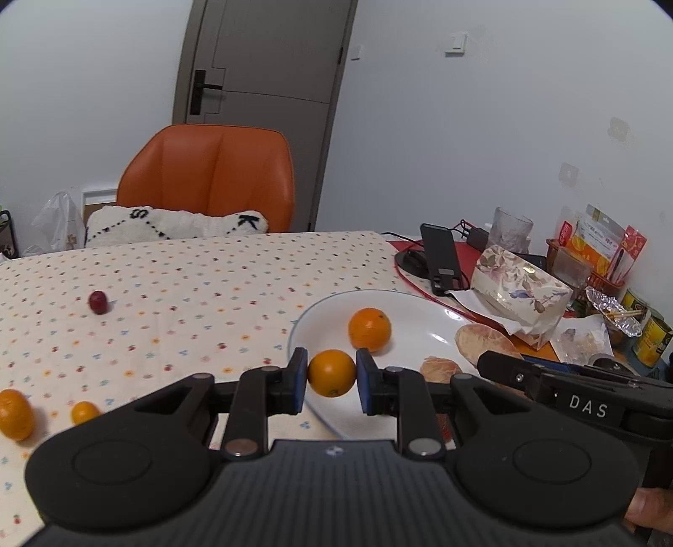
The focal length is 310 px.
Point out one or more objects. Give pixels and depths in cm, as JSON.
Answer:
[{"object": "white knitted cushion", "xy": [176, 225], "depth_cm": 63.1}, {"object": "grey door", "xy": [265, 84], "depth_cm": 134.5}, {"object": "counter", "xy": [189, 269], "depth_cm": 37.0}, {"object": "orange chair", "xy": [210, 177], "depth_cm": 71.8}]

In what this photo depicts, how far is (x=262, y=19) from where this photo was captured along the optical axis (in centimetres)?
113.2

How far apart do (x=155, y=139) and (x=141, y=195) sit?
15.6 cm

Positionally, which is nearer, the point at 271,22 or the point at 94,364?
the point at 94,364

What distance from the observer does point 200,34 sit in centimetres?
104.7

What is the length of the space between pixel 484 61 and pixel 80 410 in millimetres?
1203

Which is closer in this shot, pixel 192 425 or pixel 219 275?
pixel 192 425

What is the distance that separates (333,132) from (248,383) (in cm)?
176.0

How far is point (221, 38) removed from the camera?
110.7 centimetres

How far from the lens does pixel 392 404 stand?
0.101 meters

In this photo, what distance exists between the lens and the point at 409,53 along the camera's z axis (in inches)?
40.42

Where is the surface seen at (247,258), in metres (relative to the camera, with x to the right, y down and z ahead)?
(-0.119, -0.031, 0.422)

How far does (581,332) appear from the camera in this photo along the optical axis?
371 mm

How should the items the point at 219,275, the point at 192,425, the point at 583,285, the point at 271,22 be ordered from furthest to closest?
1. the point at 271,22
2. the point at 583,285
3. the point at 219,275
4. the point at 192,425

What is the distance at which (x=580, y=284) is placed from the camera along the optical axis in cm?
47.2

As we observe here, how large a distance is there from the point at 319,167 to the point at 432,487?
1835 mm

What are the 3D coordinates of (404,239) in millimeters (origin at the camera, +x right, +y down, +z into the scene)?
(140, -83, 604)

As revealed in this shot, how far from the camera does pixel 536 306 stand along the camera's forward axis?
327 mm
